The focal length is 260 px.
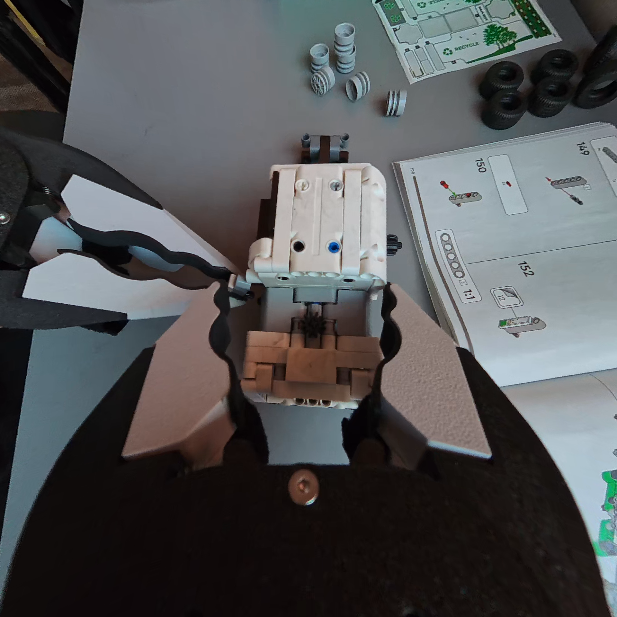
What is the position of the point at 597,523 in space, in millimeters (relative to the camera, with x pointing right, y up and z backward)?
(169, -125, -151)

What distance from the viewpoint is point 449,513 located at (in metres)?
0.046

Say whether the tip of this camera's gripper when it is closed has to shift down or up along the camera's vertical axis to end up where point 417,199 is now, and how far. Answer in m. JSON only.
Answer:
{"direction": "up", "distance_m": 0.074}

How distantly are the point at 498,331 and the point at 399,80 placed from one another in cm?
24.6

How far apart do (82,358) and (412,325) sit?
247mm

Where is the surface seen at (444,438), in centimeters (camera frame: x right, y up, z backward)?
(3.2, -3.1, -6.2)

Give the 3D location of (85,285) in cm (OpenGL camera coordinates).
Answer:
(-10.9, 1.1, -12.7)

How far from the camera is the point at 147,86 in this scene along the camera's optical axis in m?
0.266

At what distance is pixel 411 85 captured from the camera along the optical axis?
0.796 feet

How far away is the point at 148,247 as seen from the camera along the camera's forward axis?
0.149 meters

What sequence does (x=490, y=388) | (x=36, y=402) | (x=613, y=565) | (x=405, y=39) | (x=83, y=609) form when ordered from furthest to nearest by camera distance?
(x=405, y=39), (x=36, y=402), (x=613, y=565), (x=490, y=388), (x=83, y=609)

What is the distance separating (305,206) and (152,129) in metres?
0.234

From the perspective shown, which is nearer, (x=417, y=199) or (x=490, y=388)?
(x=490, y=388)

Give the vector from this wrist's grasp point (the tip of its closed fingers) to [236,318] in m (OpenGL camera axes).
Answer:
(-0.056, -0.023, -0.053)

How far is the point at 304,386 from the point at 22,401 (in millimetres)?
246

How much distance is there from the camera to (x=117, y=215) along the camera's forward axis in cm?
13.5

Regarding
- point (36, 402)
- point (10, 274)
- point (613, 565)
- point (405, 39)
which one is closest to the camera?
point (10, 274)

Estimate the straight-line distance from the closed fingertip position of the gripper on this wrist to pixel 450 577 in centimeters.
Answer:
12.8

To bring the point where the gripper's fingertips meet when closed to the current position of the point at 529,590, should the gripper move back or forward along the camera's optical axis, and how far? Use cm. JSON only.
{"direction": "back", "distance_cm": 11.4}

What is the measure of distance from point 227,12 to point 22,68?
406mm

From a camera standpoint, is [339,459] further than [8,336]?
No

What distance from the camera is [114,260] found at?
16.1 centimetres

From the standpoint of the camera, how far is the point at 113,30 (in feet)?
0.943

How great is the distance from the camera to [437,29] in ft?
0.835

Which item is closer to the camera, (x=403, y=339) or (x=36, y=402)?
(x=403, y=339)

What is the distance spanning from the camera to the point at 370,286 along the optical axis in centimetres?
13.1

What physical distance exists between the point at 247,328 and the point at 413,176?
0.184 meters
